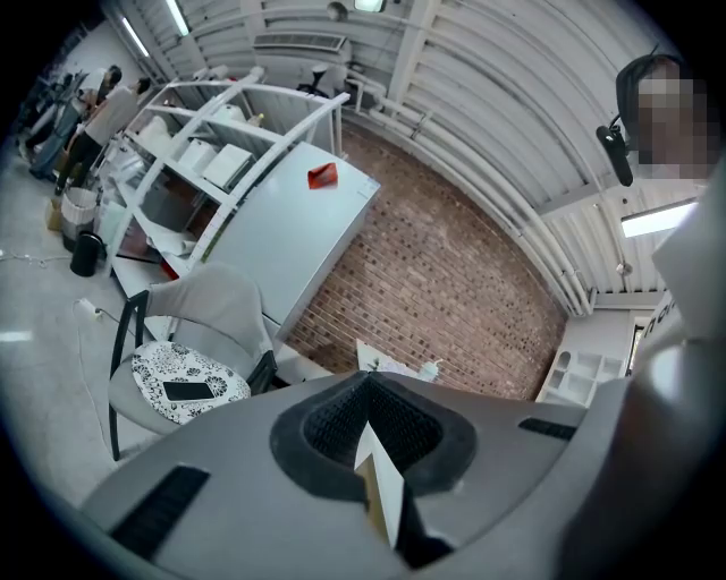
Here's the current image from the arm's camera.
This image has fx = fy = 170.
distance from camera to the surface at (407, 167)? No need to be exact. From the viewpoint of this photo, the surface at (407, 167) is 153 cm away.
What is the depth value of the surface at (298, 168)? No need to be exact. In camera coordinates, the surface at (298, 168) has a depth of 76 cm.
what depth is the surface at (270, 324) at
No need to be exact. The picture puts the surface at (270, 324) at a depth of 73 cm.
Estimate how far from the lens the surface at (281, 359) is. No need to be exact. Relative to the camera, the surface at (281, 359) sits at a depth of 128 cm.
Answer this for the image: the surface at (511, 358) closer to the camera than the surface at (338, 333)? Answer yes or no. no
what's the real distance the surface at (270, 324) to the surface at (407, 167)
No need to be exact. The distance from the surface at (270, 324) to the surface at (407, 167) is 185 cm.
Quick sanity check: the surface at (459, 267) more than 100 cm out from the camera? Answer yes or no. yes
